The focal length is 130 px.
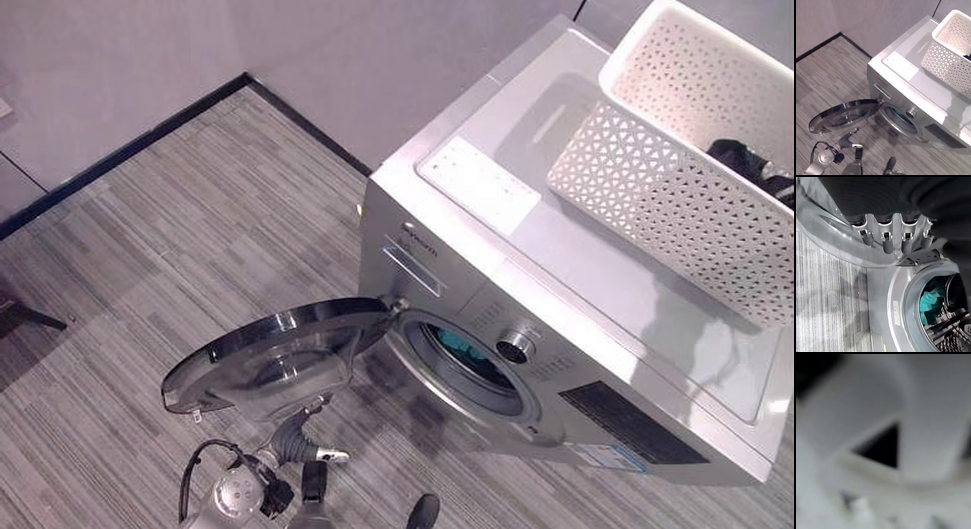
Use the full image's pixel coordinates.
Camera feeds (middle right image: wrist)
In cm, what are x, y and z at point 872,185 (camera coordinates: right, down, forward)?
(-0.5, -3.9, 6.9)

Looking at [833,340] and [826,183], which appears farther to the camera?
[833,340]

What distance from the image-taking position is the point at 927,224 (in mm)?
121

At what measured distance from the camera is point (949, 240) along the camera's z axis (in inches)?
2.78

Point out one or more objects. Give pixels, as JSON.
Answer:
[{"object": "teal cloth", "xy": [931, 300]}]

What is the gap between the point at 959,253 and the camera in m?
0.068

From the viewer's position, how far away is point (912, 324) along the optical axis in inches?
17.72

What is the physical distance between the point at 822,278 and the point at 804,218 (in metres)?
0.419

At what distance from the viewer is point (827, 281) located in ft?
2.062

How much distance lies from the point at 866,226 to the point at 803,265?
0.558 metres

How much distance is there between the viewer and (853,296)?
68.0 cm

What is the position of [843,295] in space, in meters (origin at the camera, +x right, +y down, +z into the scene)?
(-0.190, 0.150, 0.654)

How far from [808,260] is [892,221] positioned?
576 millimetres

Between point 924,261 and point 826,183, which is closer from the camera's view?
point 826,183

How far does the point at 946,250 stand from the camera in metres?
0.076

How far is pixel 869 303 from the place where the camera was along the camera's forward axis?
2.194 feet

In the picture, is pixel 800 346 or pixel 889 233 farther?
pixel 800 346

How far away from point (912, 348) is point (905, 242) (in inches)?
16.12
